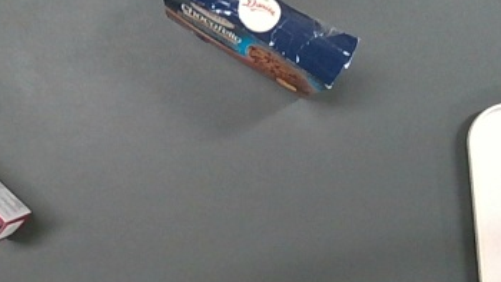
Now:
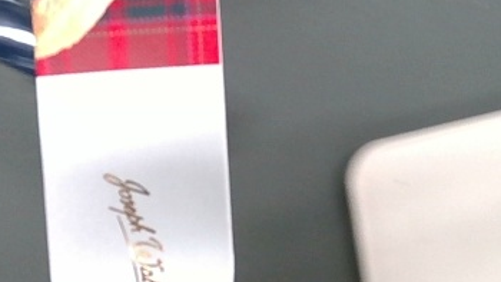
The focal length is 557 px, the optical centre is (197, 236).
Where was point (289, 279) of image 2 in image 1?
[405, 226]
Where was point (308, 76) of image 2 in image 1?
[438, 43]
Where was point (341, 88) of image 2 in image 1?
[468, 55]
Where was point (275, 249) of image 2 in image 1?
[394, 198]
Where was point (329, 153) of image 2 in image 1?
[452, 114]
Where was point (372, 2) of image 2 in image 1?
out of view
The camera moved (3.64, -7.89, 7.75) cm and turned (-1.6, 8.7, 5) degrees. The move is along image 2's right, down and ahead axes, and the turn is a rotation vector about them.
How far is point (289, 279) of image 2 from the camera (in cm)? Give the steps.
Match in image 1: (405, 226)
Lens distortion: small
Corrected for the turn = (405, 226) rotated by (1.6, -8.7, -5) degrees = (311, 197)
Shift in y = 197 - 279 = -82 px
Pixels from centre = 197 - 236 = -39 px
Depth = (focal length * move down - pixels from centre * move ahead) / shift = (557 * (-7.89) - (-39) * 7.75) / (-82) = (-4394.73 - (-302.25)) / (-82) = -4092.48 / (-82) = 49.9 cm
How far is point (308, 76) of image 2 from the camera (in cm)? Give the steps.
Match in image 1: (438, 43)
Lens distortion: small
Corrected for the turn = (438, 43) rotated by (1.6, -8.7, -5) degrees = (328, 19)
Shift in y = 19 - 76 = -57 px
Pixels from centre = 19 - 236 = -217 px
Depth = (focal length * move down - pixels from centre * move ahead) / shift = (557 * (-7.89) - (-217) * 7.75) / (-57) = (-4394.73 - (-1681.75)) / (-57) = -2712.98 / (-57) = 47.6 cm
